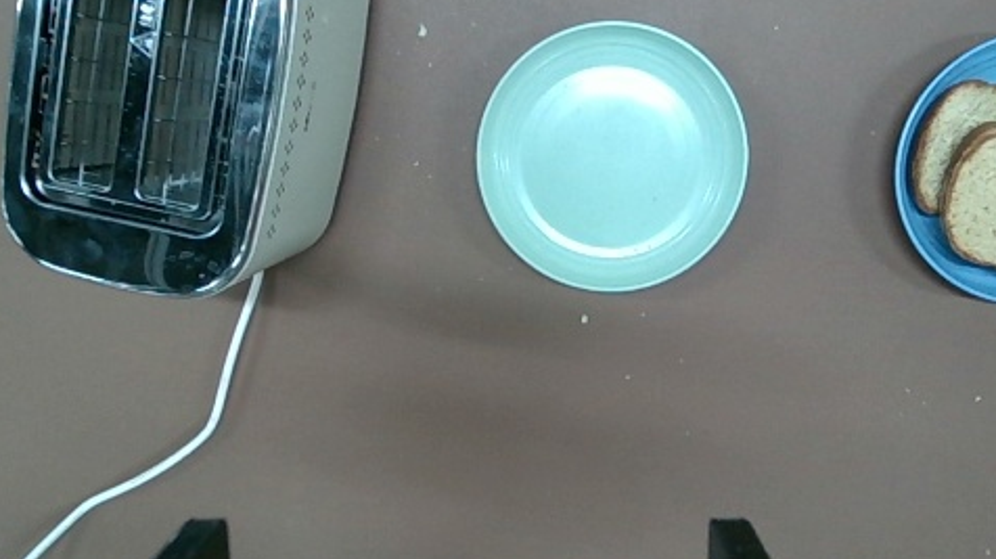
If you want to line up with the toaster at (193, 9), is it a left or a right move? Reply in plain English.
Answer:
The toaster at (193, 9)? left.
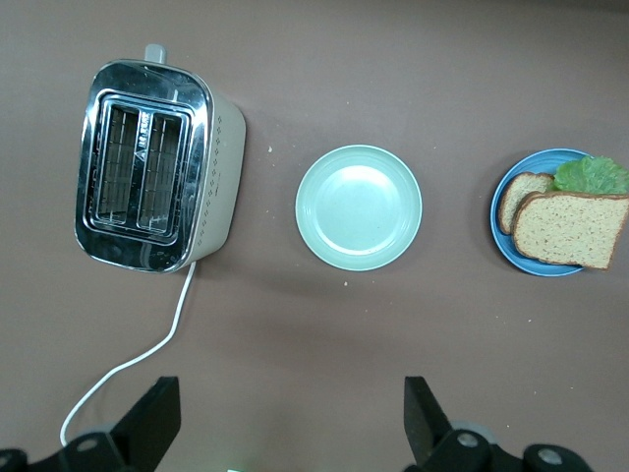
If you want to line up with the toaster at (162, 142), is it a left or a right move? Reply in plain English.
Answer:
The toaster at (162, 142)? left.
